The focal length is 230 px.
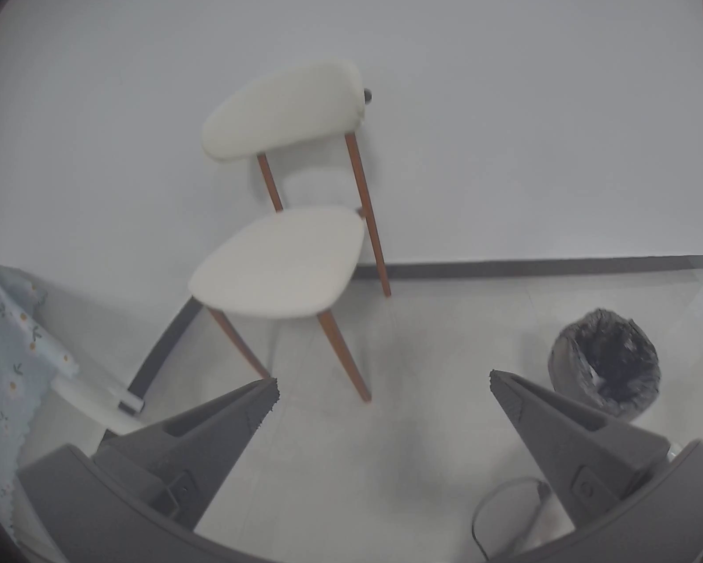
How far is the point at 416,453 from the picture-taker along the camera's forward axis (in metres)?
0.475

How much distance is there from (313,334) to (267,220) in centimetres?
43.9

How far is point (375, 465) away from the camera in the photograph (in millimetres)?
483

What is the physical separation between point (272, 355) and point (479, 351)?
707 mm

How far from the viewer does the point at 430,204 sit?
66.9 cm

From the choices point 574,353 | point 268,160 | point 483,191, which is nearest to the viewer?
point 574,353

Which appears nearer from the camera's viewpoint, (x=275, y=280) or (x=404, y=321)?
(x=275, y=280)

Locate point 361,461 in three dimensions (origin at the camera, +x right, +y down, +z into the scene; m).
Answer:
(0.013, 0.459, 0.499)

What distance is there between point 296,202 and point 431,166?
484 mm

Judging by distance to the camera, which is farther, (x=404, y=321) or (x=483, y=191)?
(x=404, y=321)

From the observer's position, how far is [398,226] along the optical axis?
29.89 inches

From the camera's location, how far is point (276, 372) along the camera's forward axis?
0.766 m

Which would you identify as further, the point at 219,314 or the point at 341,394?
the point at 341,394

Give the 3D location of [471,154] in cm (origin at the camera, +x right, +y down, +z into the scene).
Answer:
(32.6, -35.1, 52.3)

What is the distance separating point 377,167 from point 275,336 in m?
0.721

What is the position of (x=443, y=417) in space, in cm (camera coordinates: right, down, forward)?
(22.9, 36.0, 51.6)

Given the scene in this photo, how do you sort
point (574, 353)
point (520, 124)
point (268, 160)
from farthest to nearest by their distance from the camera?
point (268, 160) → point (520, 124) → point (574, 353)

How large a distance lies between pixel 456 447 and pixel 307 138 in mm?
824

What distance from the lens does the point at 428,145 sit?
1.798 feet

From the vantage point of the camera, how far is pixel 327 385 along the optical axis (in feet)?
2.243

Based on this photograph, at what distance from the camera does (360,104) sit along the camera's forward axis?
0.367 metres

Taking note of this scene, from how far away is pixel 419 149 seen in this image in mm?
563

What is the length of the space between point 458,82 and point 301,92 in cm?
38.7
